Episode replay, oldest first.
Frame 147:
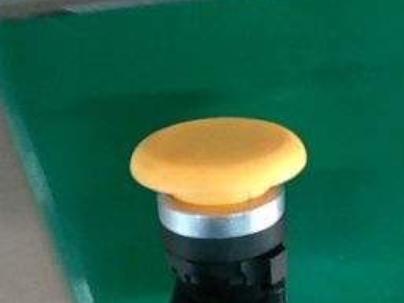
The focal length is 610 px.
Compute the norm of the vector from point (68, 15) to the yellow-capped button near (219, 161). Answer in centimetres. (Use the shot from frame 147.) The distance of point (68, 15) from the yellow-capped button near (219, 161) is about 7.2 cm.
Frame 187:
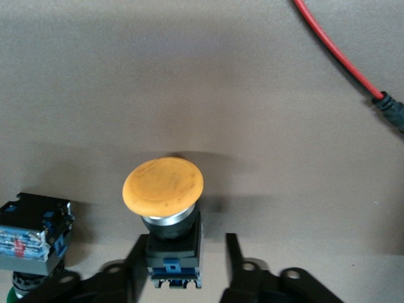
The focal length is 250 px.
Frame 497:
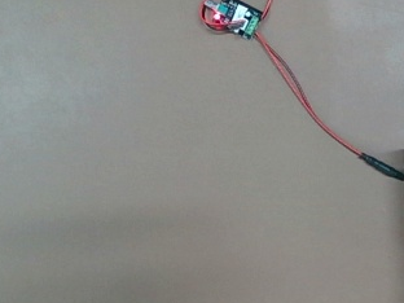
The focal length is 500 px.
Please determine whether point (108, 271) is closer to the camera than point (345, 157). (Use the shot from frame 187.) yes
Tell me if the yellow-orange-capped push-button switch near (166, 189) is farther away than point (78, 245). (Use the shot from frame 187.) no
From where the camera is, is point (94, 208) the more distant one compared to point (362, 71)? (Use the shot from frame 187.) yes
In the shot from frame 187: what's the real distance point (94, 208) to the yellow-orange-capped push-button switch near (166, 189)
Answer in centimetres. From point (94, 208) to the yellow-orange-capped push-button switch near (166, 189) it is 7.6 cm.
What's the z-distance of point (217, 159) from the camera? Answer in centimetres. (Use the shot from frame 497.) Point (217, 159) is at a depth of 60.8 cm.
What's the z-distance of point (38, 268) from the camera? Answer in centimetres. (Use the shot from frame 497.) Point (38, 268) lies at roughly 65.8 cm from the camera.
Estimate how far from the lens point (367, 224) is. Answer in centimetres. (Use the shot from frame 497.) The image puts point (367, 224) at a depth of 58.2 cm.
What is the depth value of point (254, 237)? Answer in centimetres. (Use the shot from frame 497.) Measured from the camera, point (254, 237) is 60.7 cm away.
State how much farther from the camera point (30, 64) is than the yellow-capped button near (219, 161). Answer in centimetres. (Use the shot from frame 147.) Depth-wise, point (30, 64) exceeds the yellow-capped button near (219, 161) by 5.2 cm.
